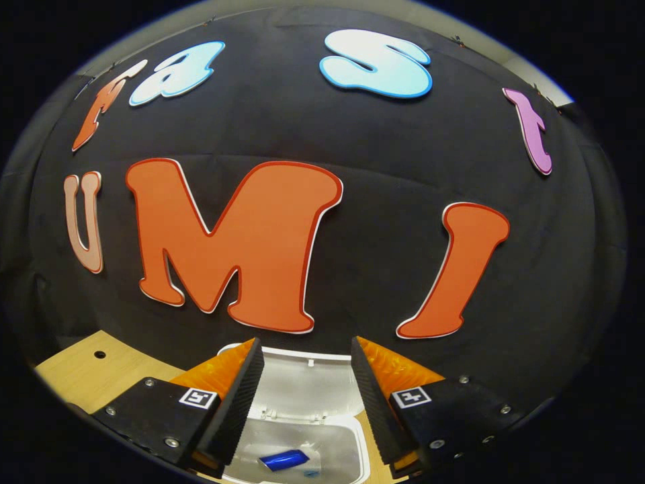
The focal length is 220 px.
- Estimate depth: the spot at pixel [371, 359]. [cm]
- 11 centimetres.
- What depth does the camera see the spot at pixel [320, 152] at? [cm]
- 25 centimetres.
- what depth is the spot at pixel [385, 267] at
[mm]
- 295 millimetres.
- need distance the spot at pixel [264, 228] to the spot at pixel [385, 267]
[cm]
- 18 centimetres.
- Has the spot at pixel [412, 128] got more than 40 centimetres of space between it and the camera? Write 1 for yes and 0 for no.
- 0
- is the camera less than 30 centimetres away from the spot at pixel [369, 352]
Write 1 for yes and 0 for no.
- 1
